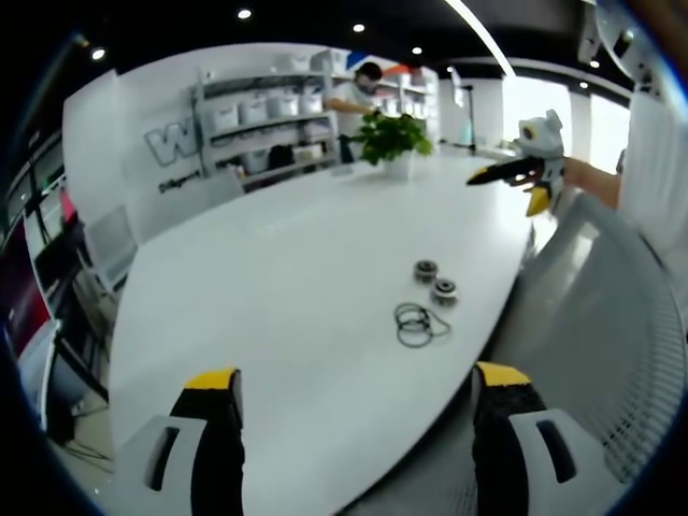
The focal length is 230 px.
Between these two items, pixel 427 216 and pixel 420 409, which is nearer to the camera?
pixel 420 409

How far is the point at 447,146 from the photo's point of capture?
6.160 feet

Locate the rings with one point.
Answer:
[414,324]

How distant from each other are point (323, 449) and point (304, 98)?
2.630 m

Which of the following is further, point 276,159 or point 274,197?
point 276,159

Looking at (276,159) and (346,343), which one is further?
(276,159)

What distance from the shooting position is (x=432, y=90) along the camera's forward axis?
11.175 ft

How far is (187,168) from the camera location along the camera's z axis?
6.111 ft

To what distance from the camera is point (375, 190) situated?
808mm

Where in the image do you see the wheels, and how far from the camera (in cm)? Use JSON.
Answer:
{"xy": [427, 270], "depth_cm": 34.1}

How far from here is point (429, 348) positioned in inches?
9.55

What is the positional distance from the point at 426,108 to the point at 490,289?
14.936ft

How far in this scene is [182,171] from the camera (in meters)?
1.831

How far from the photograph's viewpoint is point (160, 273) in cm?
47.2

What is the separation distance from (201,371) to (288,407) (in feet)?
0.451

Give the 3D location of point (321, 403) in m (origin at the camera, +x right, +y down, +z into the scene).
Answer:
(-0.030, 0.141, 0.199)

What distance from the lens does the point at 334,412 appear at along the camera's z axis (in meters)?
0.190

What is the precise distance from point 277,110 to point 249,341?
230.1 cm

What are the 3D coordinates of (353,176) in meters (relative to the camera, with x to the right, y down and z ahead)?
(0.008, -0.423, 1.063)
